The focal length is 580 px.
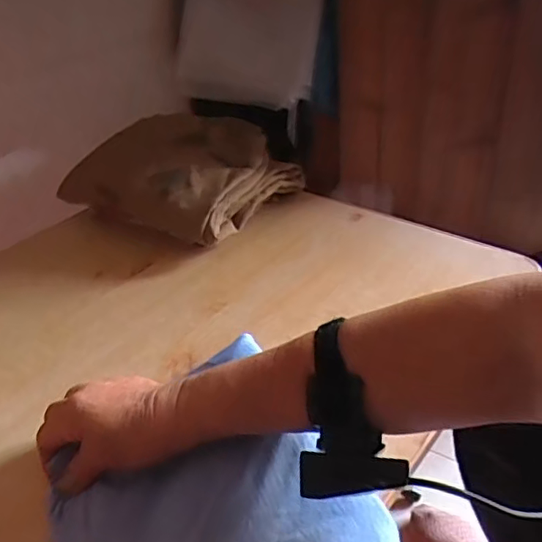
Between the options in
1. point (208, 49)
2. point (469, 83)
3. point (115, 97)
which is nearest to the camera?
point (469, 83)

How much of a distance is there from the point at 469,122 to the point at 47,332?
1.079 m

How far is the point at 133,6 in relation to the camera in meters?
1.358

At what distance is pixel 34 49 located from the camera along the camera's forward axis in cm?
153.2

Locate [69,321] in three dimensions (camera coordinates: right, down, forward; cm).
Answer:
(-21.9, 5.5, 62.8)

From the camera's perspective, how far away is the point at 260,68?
133.3 cm

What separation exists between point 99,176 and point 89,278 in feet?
0.532

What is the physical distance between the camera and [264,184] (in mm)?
764

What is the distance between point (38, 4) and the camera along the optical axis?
1.403 meters

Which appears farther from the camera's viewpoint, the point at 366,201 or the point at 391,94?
the point at 366,201

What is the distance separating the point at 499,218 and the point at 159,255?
1.185 metres

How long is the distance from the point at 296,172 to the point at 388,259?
221 mm

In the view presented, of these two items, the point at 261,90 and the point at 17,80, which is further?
the point at 17,80

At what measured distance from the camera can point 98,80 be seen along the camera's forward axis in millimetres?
1587

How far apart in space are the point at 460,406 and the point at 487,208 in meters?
1.359

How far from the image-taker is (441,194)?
1546mm

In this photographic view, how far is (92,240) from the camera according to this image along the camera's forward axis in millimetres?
750

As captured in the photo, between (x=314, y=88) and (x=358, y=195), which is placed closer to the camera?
(x=314, y=88)

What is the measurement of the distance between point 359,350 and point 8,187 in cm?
104.6

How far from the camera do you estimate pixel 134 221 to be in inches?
30.77

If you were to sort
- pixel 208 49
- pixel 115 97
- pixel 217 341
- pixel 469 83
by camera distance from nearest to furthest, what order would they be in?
pixel 217 341, pixel 469 83, pixel 208 49, pixel 115 97

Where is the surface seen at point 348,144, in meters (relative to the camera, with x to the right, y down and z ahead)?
(0.202, -0.330, 1.504)

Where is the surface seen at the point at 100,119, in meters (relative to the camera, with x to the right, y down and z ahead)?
(-0.492, -0.439, 1.664)
